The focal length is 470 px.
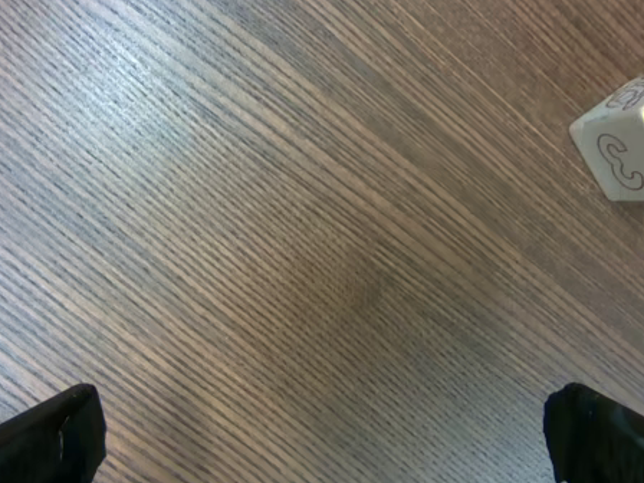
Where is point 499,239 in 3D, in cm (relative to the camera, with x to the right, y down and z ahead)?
(5.8, -0.1, 15.2)

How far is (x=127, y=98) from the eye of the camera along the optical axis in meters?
0.136

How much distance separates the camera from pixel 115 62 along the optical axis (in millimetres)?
135

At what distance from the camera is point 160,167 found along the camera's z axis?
0.454 ft

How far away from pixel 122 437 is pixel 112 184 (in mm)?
77

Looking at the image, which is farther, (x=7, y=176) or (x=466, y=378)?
(x=466, y=378)

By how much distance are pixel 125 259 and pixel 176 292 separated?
0.017 meters

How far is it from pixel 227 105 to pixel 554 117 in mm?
105

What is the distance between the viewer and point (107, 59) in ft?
0.442

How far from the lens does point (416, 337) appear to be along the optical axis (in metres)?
0.151

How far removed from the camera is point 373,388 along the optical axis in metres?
0.151

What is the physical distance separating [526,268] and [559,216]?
21 millimetres

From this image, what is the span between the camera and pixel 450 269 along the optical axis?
5.93 inches

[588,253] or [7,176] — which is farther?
[588,253]

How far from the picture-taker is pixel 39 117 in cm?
13.4

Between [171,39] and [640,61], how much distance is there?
15.2 cm

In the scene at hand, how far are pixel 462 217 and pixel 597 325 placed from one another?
0.063 metres

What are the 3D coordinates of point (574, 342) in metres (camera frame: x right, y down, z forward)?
(0.087, 0.035, 0.158)

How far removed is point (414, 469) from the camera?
15.4 centimetres

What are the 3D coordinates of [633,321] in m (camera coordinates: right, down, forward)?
(0.109, 0.028, 0.160)
